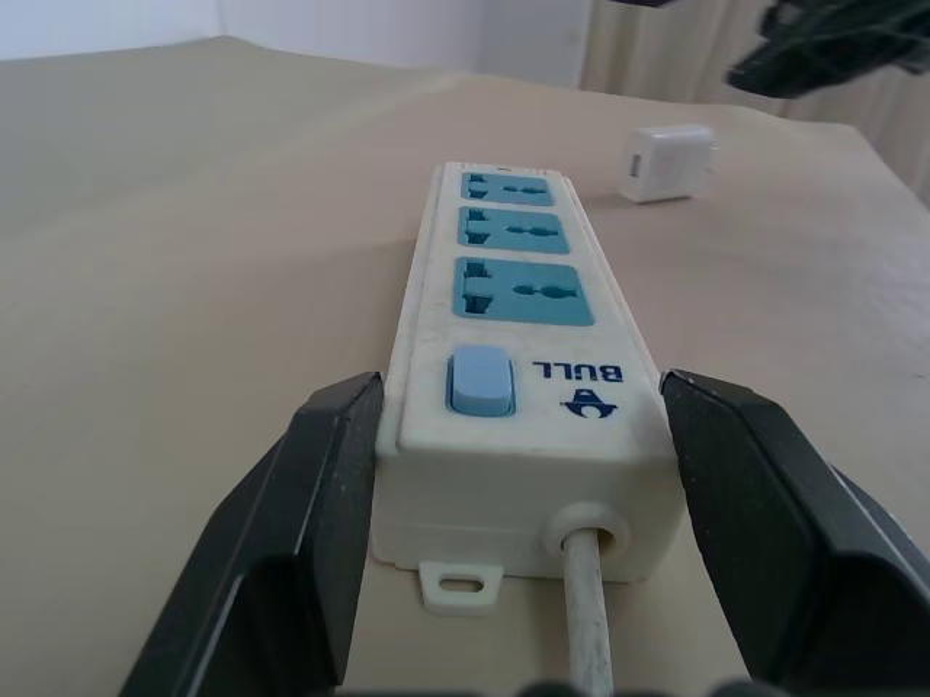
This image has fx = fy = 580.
[request] From this photo, how wide is the switch?
[reply] 1.2 cm
[request] Check whether the width of the white charger at (666, 159) is under 5.7 cm. Reply YES or NO.
[reply] YES
